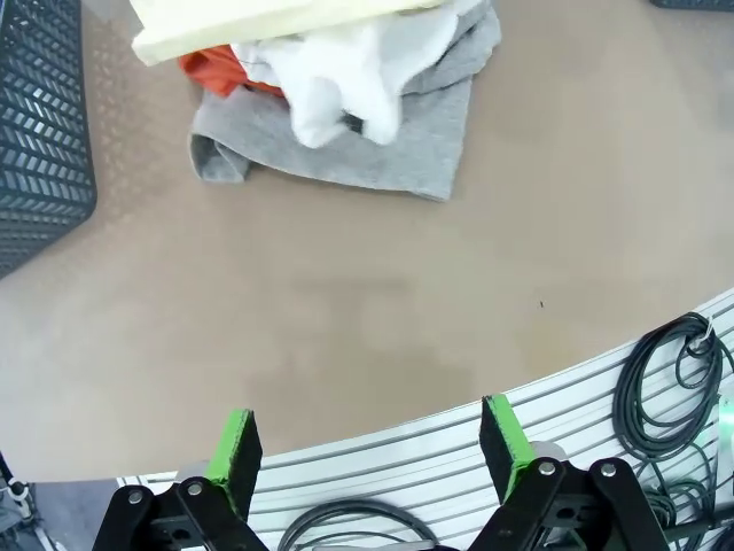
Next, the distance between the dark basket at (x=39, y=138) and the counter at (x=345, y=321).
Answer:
Approx. 0.275 metres
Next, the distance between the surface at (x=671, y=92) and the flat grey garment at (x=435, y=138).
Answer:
Approx. 0.226 metres
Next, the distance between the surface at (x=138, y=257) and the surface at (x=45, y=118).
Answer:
Approx. 0.143 metres
